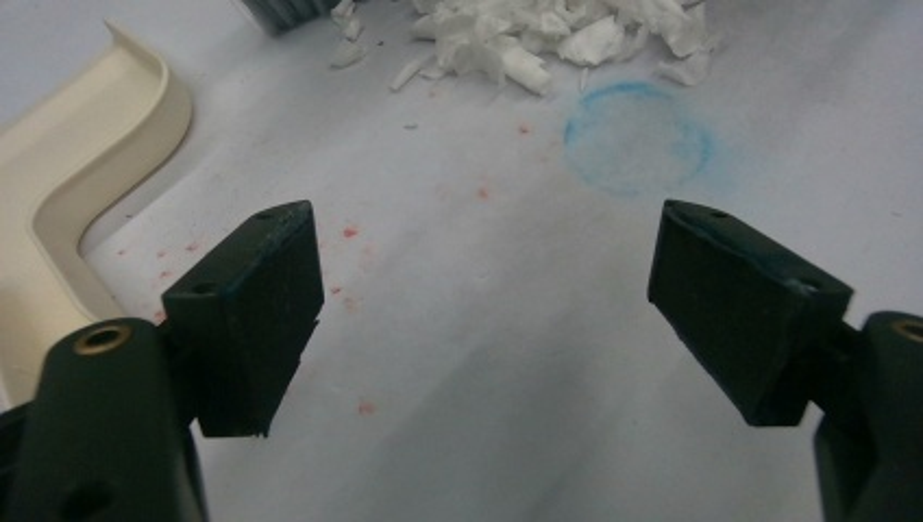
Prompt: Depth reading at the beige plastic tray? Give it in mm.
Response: 203 mm or so.

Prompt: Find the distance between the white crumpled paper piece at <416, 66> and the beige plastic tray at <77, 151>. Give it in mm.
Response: roughly 152 mm

